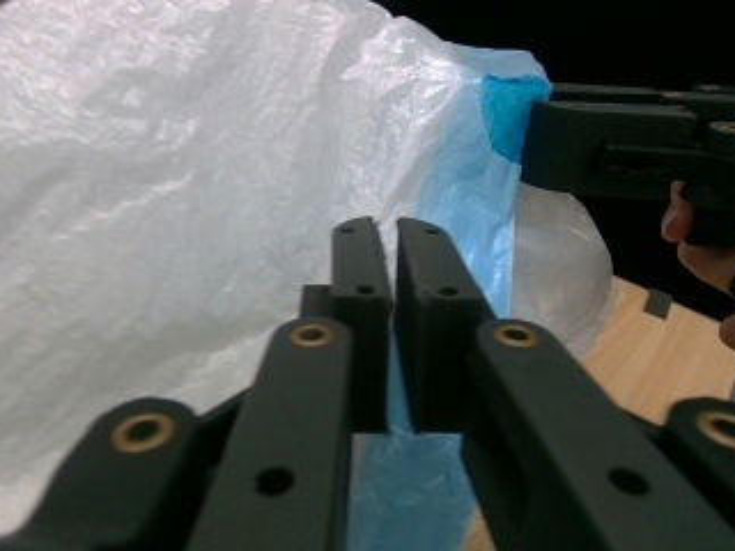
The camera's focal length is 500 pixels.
Q1. What's the depth of pixel 651,324 in this frame? Report lengths in cm. A rough figure will do.
A1. About 46 centimetres

Q2. Please determine how far apart pixel 641,308 and pixel 651,363 are. Report lengths in cm. A rough figure will do.
A2. About 8 centimetres

Q3. Is pixel 681,366 out past 17 centimetres from the camera?
A3. Yes

